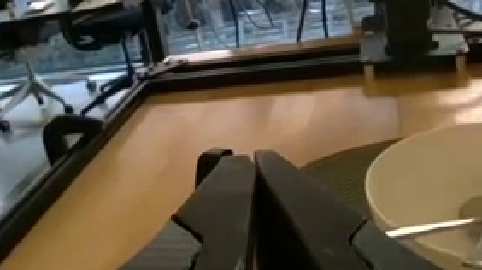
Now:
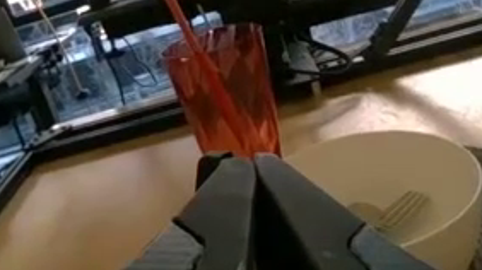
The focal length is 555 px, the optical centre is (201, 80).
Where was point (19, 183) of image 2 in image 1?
[131, 112]
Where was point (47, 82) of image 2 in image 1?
[160, 8]
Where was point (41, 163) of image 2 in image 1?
[153, 94]
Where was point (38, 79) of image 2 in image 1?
[152, 3]
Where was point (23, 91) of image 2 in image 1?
[136, 13]
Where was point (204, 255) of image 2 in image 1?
on the gripper
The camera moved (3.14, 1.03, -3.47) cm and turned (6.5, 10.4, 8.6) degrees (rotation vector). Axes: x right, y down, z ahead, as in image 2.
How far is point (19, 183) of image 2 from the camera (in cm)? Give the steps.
Same point in image 1: (131, 112)
Lens distortion: small
With the camera's turn undone = (131, 112) rotated by (-6.5, -10.4, -8.6) degrees = (34, 197)
Disparity in x = 34 - 19 = 15 px
Pixels from centre = 34 - 201 = -167 px
Depth = (focal length * move right - pixels from centre * move ahead) / disparity = (555 * 3.14 - (-167) * (-3.47)) / 15 = (1742.7 - 579.49) / 15 = 1163.21 / 15 = 77.5 cm
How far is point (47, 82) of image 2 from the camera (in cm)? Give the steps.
Same point in image 1: (160, 8)
Lens distortion: small
With the camera's turn undone = (160, 8) rotated by (-6.5, -10.4, -8.6) degrees = (51, 85)
Disparity in x = 51 - 47 = 4 px, too small to triangulate
Estimated depth ≈ 278.9 cm
